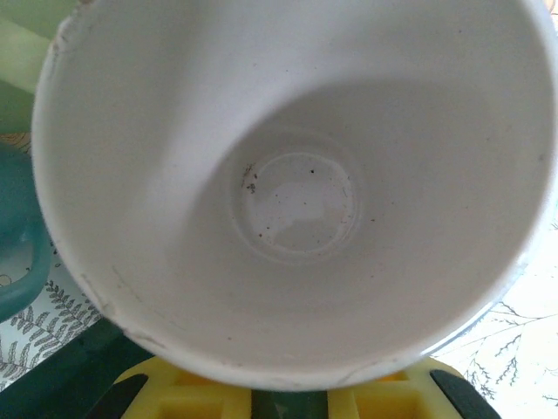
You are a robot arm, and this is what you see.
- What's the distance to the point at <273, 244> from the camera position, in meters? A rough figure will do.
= 0.14
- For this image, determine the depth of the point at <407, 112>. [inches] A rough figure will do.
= 4
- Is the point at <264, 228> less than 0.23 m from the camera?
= yes
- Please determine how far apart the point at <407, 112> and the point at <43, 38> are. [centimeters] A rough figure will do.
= 9
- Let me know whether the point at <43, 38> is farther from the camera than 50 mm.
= yes
